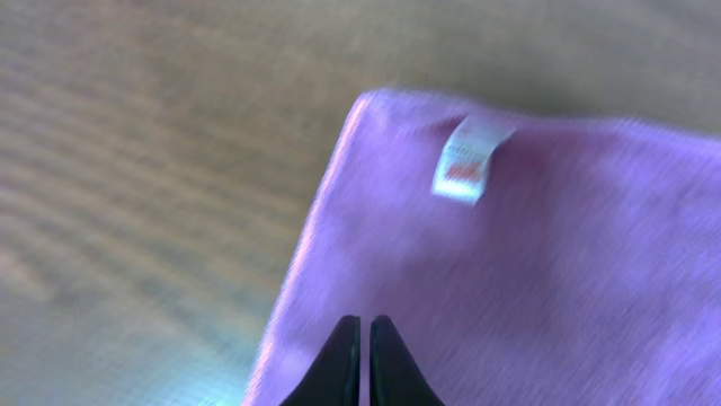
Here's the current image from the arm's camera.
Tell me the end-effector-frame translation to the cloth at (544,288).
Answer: right: 2.9 inches / down: 1.0 inches / forward: 1.9 inches
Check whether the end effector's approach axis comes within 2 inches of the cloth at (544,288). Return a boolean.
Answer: false
